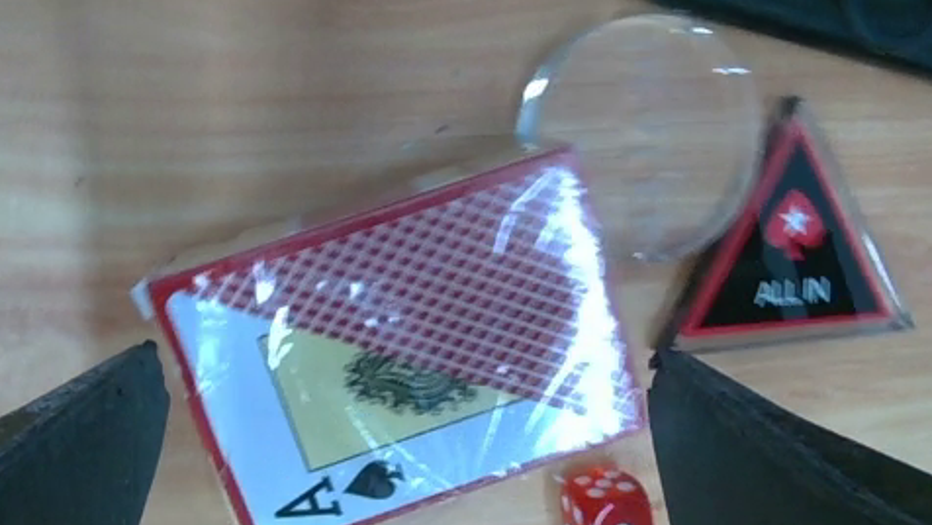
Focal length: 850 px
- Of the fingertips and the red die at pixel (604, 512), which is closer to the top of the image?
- the fingertips
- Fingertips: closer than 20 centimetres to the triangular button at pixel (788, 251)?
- yes
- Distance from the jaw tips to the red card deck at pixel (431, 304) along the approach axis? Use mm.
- 22 millimetres
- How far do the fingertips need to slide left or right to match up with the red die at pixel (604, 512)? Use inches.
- right by 1.8 inches
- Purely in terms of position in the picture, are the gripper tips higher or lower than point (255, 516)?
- higher
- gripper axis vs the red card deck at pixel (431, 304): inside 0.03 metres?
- yes
